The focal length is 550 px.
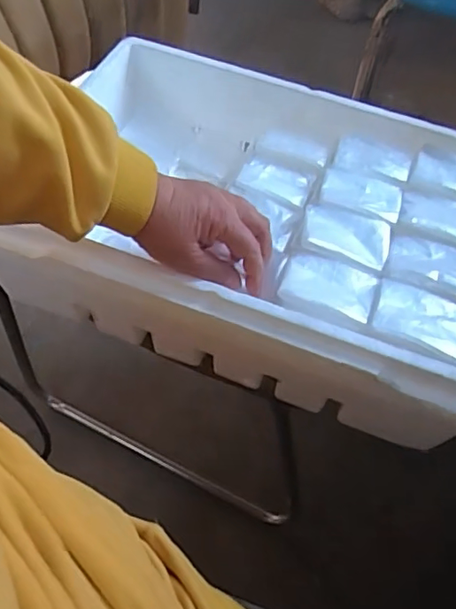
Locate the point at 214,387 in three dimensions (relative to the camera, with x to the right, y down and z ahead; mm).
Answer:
(-24, 150, 999)

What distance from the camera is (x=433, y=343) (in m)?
0.45

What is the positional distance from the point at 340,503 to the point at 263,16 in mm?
1400

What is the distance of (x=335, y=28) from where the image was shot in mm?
1577

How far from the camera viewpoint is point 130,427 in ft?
3.42

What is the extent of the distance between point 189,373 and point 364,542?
407mm

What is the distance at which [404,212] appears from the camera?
1.762 feet

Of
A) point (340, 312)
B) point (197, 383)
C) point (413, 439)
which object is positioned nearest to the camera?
point (340, 312)

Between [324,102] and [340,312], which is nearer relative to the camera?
[340,312]

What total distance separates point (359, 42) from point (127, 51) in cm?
114.0

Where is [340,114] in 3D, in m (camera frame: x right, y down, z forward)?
(0.125, -0.212, 0.611)

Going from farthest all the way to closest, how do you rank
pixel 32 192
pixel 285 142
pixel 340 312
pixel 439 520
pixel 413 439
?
pixel 439 520 > pixel 285 142 > pixel 413 439 > pixel 340 312 > pixel 32 192

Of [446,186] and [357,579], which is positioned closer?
[446,186]

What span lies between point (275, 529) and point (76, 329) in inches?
19.77

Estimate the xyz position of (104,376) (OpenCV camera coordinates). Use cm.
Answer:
(-23.2, 13.6, 104.5)

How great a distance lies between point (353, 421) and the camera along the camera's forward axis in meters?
0.54

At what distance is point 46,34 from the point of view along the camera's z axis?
1.926 feet

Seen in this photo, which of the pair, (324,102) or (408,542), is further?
(408,542)

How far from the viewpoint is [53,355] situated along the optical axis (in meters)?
1.05

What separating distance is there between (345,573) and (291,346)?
1.935ft

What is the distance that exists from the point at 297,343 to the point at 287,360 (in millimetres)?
24

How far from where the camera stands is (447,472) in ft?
2.82

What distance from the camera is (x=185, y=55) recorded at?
0.64 meters
